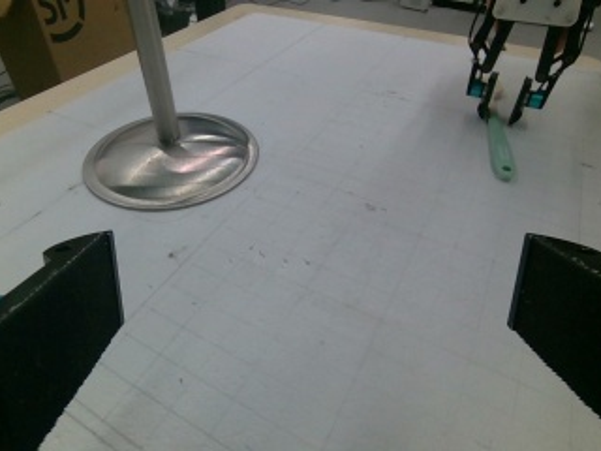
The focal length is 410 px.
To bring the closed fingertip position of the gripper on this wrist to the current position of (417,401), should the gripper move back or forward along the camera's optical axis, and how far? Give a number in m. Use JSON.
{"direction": "forward", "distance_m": 0.086}

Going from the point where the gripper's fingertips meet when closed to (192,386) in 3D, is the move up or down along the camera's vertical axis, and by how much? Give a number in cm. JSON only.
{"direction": "down", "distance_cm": 7.2}

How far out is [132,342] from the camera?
8.44 inches

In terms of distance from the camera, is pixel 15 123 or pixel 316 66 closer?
pixel 15 123

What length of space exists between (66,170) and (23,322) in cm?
31.6

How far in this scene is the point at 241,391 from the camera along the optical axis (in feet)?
0.651

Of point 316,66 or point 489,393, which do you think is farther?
point 316,66

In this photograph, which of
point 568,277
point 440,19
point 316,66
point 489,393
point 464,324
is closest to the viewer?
point 568,277

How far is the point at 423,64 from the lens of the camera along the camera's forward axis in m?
0.508

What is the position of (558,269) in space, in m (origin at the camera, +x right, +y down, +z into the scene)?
(0.053, 0.009, 0.087)

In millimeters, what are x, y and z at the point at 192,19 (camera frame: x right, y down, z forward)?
(-580, -1103, 2142)

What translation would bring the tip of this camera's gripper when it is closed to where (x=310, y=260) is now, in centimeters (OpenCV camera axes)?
(0.4, 1.5, 15.1)

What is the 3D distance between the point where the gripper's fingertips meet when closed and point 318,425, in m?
0.114

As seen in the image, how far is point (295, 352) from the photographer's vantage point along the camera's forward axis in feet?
0.709

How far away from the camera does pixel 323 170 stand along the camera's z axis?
1.111ft

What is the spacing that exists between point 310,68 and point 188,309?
1.183 ft

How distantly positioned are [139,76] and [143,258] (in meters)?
0.302

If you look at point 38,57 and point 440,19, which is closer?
point 38,57

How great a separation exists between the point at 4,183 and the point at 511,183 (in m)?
0.407

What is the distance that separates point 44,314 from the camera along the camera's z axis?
64 millimetres

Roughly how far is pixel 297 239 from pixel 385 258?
2.33 inches

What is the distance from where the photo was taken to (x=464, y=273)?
0.262 meters

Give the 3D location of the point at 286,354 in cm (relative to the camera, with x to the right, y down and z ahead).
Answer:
(-0.8, 6.8, 21.4)

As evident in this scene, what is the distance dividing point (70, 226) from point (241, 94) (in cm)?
23.5

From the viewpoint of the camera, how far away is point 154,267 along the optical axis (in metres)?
0.254

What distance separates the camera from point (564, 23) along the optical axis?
0.333 m

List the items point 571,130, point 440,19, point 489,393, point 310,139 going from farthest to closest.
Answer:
1. point 440,19
2. point 571,130
3. point 310,139
4. point 489,393
